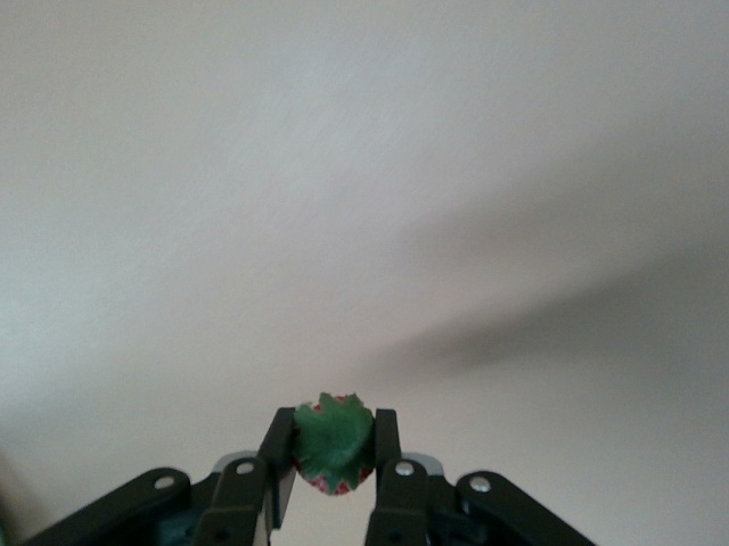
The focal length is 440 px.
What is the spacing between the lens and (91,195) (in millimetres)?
286

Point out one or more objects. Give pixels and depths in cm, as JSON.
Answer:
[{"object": "strawberry", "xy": [333, 445], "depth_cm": 14.4}]

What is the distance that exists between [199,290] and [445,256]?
0.522 ft

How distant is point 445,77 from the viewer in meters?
0.226

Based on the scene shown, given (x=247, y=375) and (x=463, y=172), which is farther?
(x=247, y=375)

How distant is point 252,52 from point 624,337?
257mm

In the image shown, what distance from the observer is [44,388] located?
33.4 centimetres

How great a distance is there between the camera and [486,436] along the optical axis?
0.268 meters

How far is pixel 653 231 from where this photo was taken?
0.222m

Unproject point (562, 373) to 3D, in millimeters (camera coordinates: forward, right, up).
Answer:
(250, 111, -56)

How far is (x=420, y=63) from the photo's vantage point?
8.92 inches

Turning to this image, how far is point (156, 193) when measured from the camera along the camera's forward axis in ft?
0.906

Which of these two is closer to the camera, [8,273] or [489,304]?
[489,304]

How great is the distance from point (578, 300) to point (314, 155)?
0.545ft

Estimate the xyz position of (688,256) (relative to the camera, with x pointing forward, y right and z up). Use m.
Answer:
(0.222, 0.163, 0.009)

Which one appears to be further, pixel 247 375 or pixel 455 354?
pixel 247 375

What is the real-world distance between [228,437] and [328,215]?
175mm

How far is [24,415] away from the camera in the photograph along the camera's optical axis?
1.133 feet
